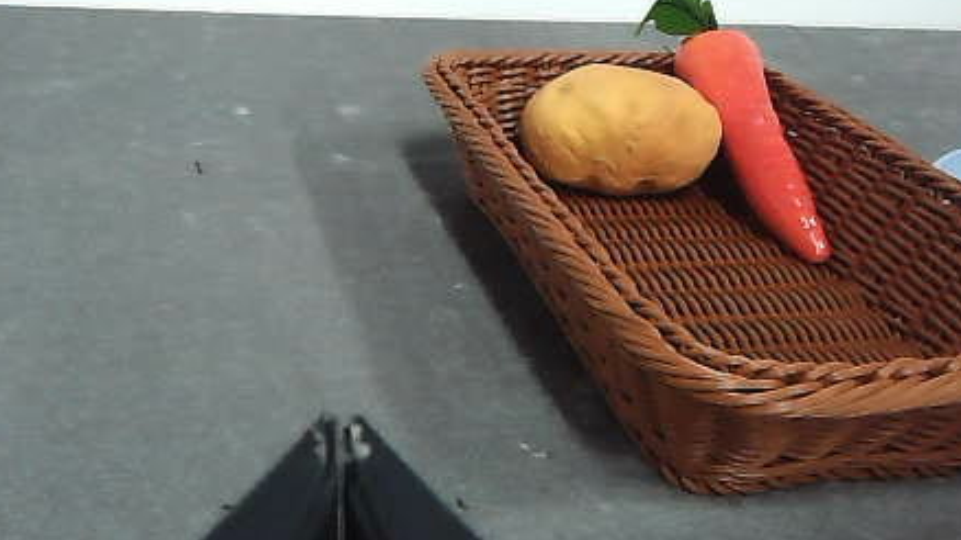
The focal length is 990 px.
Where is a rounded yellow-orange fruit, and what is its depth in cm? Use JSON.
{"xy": [611, 128], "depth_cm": 46.2}
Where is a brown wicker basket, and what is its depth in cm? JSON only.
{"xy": [755, 367], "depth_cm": 27.5}
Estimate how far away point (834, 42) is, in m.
0.81
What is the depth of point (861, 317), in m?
0.41
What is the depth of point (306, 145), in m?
0.54
